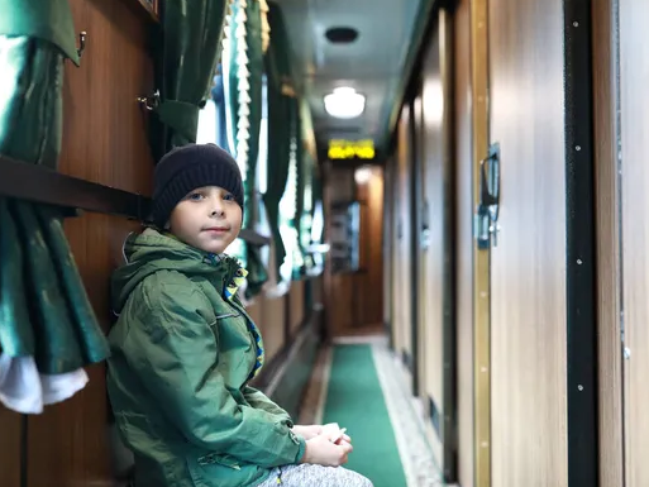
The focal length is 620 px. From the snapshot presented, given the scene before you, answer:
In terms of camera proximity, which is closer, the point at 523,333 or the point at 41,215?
the point at 41,215

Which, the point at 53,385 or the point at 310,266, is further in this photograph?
the point at 310,266

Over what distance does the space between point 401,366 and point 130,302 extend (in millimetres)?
4667

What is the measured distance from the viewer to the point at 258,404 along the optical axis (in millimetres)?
1368

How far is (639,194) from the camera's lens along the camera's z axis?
1.06 meters

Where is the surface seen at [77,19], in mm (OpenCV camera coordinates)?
(-475, -431, 1197)

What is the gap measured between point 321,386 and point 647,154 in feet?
13.2

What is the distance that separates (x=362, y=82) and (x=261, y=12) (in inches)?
95.2

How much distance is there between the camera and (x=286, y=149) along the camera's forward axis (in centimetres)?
338

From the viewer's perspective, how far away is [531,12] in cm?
161

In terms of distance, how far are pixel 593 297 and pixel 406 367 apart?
418 centimetres

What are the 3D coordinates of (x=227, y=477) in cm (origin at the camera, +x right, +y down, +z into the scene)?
(-18, 42, 113)

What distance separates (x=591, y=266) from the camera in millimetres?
1270

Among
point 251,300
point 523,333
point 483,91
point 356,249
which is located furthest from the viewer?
point 356,249

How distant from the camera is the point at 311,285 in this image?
22.7 ft

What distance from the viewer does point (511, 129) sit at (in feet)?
6.00

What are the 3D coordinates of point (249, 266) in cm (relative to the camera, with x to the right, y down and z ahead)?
(-31, 10, 262)

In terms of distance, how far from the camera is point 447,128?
2721 mm

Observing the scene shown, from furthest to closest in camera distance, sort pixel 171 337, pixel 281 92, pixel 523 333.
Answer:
pixel 281 92
pixel 523 333
pixel 171 337

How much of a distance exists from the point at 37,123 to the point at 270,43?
257 centimetres

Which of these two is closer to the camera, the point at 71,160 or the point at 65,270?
the point at 65,270

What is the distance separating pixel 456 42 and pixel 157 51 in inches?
61.7

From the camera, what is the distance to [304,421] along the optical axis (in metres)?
3.65
